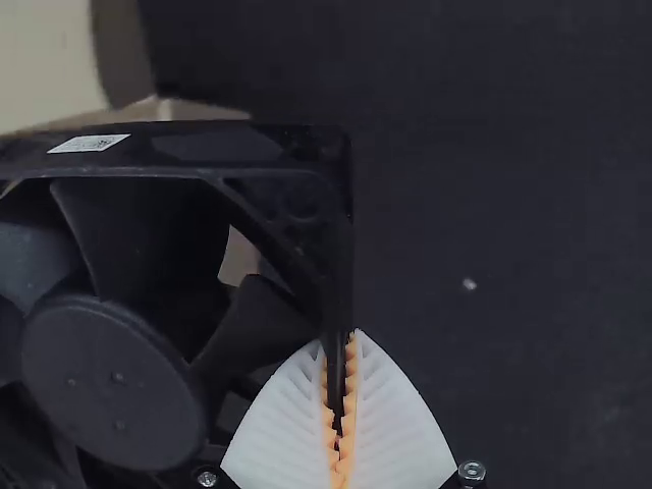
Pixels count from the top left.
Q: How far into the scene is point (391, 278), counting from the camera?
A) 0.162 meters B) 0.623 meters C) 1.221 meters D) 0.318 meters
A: D
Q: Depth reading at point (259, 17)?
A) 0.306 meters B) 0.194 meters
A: A
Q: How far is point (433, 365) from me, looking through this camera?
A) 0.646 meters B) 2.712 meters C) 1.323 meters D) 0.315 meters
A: D
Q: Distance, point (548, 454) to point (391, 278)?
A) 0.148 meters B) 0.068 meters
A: A
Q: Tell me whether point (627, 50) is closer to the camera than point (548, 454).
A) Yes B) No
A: A
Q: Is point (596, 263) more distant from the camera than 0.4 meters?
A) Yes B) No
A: B
